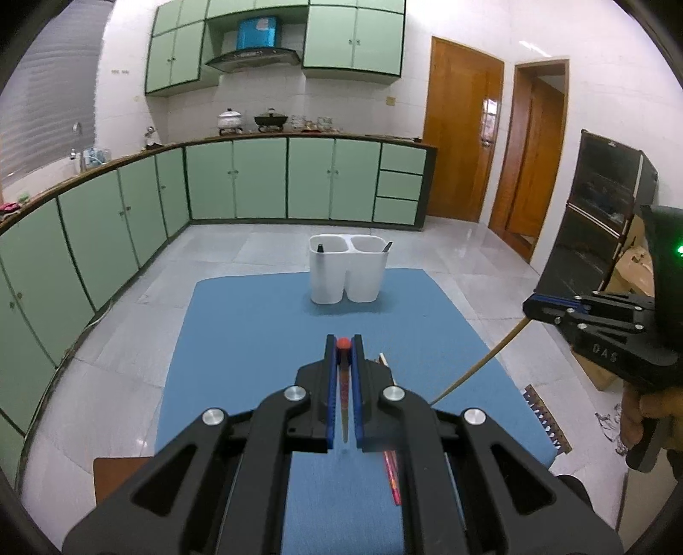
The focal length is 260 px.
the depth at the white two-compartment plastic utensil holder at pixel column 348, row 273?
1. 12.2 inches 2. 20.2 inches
2
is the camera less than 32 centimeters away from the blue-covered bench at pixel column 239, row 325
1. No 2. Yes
1
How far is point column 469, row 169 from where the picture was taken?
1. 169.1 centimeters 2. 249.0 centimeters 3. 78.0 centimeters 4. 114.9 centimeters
2
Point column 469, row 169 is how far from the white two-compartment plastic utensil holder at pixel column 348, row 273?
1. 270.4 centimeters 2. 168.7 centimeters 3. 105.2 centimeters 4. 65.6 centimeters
1
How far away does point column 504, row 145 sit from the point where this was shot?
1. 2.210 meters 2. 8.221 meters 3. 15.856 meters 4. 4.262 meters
1
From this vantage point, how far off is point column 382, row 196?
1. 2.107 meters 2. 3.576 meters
1
